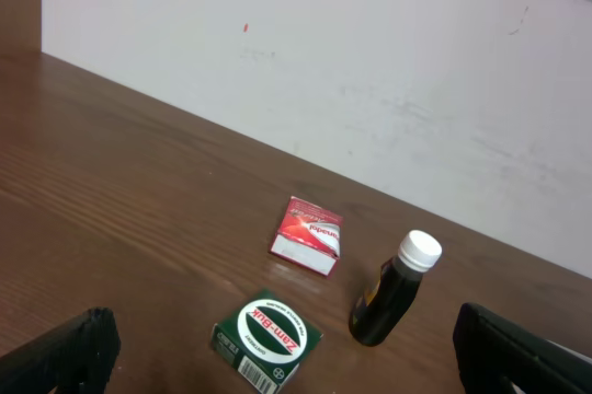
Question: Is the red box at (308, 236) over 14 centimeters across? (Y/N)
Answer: N.

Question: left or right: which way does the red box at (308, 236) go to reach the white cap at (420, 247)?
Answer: Right.

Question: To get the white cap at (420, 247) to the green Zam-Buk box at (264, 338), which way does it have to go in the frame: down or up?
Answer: Down.

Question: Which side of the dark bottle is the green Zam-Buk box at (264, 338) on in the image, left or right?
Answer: Left.

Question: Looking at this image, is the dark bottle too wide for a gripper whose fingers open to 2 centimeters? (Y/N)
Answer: Y.

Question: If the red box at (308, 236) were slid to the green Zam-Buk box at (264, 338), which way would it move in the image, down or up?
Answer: Down.

